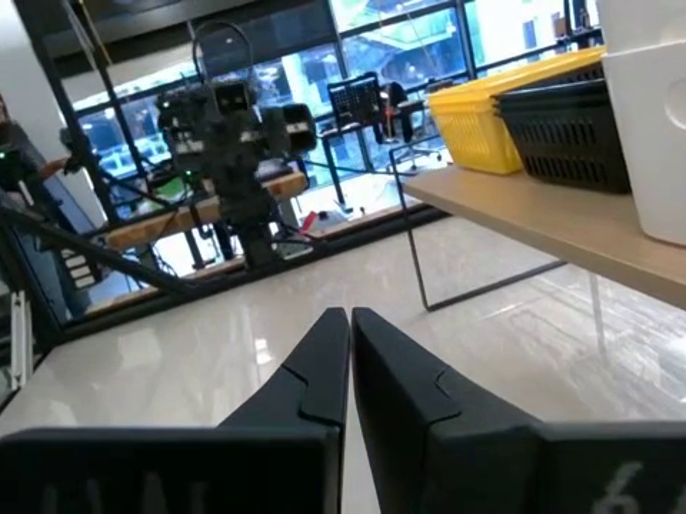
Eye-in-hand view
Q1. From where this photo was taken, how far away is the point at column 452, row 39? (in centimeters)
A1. 361.7 cm

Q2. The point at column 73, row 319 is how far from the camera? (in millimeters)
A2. 781 mm

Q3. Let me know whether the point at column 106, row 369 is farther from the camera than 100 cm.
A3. no

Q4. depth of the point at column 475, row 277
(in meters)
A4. 0.579 m

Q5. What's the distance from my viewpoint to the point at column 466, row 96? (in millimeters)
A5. 379 mm

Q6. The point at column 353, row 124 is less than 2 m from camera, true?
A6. no

